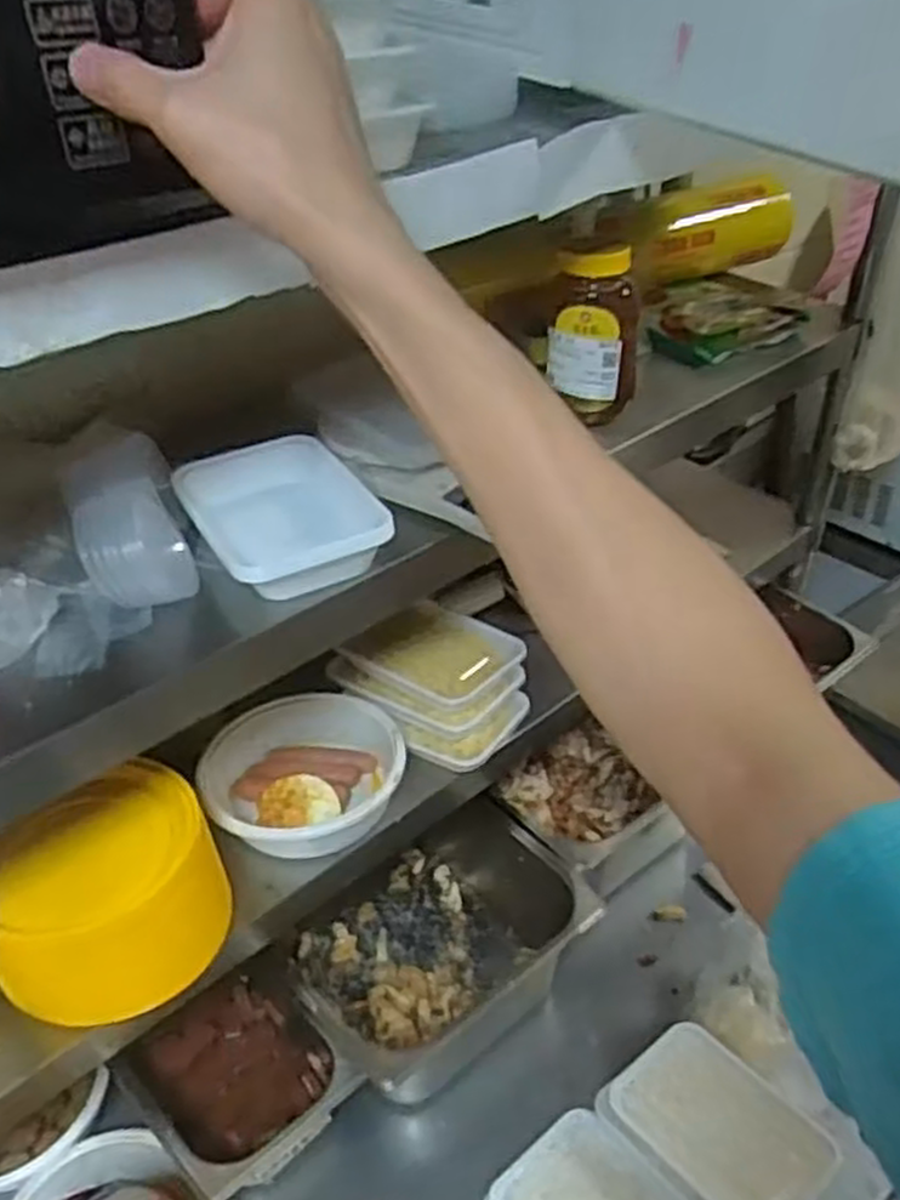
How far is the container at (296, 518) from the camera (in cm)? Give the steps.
Endpoints: (204, 543), (369, 488)
True size ≈ 12.5 cm
Size in the image = √((369 - 204)² + (543 - 488)²) = 174 px
Focal length ≈ 940 px
Distance = focal length · true size / size in the image = 940 · 12.5 / 174 = 67.5 cm
